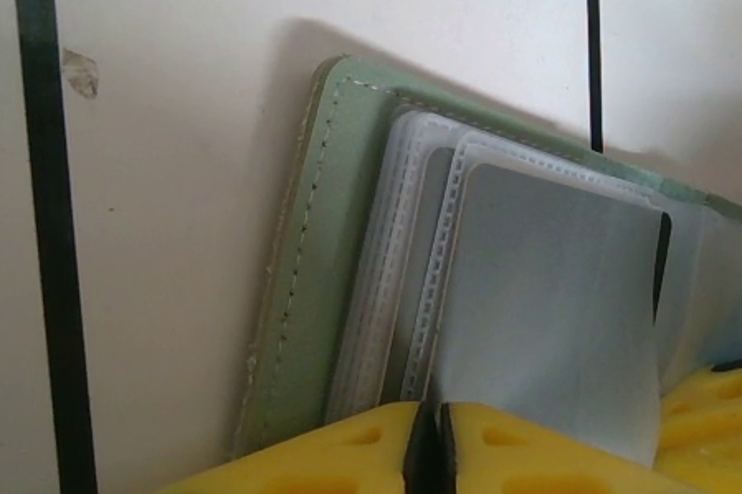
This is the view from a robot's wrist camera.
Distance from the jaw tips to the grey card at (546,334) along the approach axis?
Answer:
roughly 0.7 inches
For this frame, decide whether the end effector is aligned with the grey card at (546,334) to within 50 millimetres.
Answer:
yes
